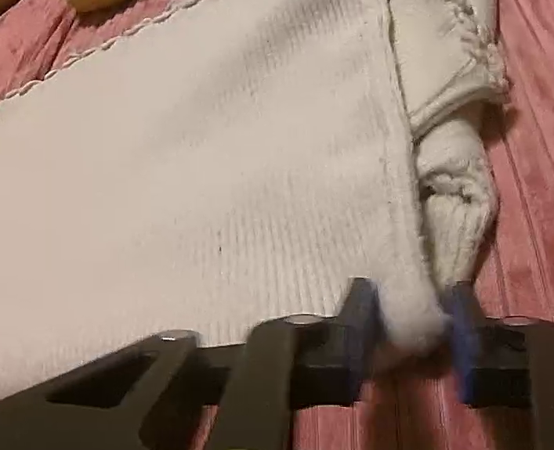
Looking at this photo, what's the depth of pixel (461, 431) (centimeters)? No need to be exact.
Looks like 13 centimeters.

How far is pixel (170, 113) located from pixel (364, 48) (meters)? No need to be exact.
Somewhere around 0.10 meters.

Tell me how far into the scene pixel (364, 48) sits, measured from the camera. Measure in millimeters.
That's 224 millimeters.

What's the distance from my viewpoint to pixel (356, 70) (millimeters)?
Looks like 220 millimeters.

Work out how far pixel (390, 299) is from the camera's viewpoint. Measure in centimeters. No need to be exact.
About 13 centimeters.

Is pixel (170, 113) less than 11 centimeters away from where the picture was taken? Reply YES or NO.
NO

